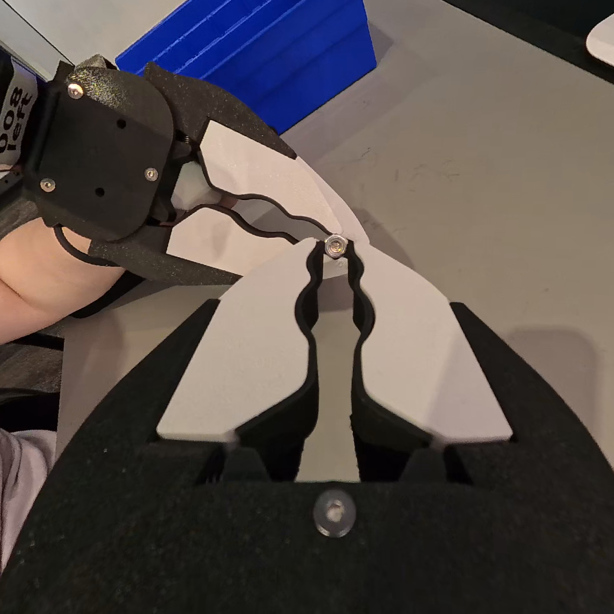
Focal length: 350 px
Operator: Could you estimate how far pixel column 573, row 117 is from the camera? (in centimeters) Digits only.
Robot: 23.4
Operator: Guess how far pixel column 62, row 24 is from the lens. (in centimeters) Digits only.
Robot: 201.8
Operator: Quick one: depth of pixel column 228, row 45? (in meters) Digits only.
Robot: 0.451
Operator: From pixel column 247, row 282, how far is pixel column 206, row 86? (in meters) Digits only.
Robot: 0.101
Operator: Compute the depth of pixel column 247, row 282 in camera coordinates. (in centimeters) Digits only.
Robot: 10.3
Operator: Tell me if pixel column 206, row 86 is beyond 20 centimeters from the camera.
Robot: no
